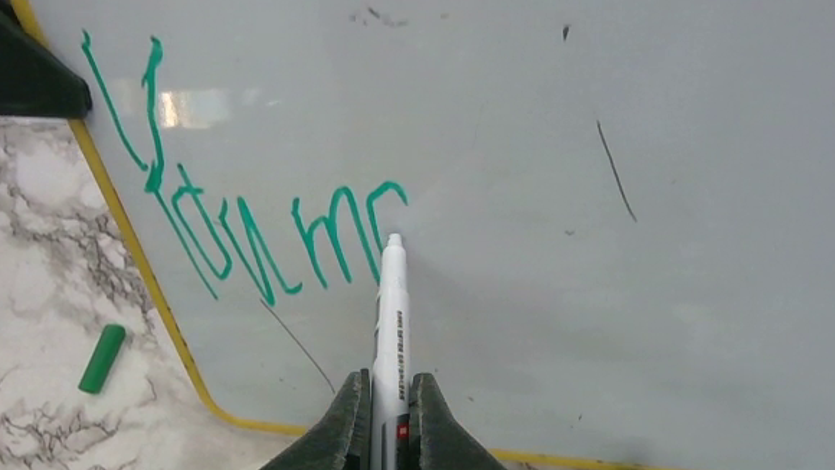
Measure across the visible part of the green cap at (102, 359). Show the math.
True size ≈ 4.3 cm
Edges: (88, 393), (118, 324)
Apparent size = √((118 − 88)² + (393 − 324)²) = 75 px
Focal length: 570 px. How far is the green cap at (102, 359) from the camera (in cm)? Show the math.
Depth = focal length × true size ÷ apparent size = 570 × 4.3 ÷ 75 = 32.7 cm
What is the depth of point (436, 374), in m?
0.23
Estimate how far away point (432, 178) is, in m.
0.18
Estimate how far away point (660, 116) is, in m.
0.16
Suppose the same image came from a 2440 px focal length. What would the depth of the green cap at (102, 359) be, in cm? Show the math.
Depth = focal length × true size ÷ apparent size = 2440 × 4.3 ÷ 75 = 139.9 cm
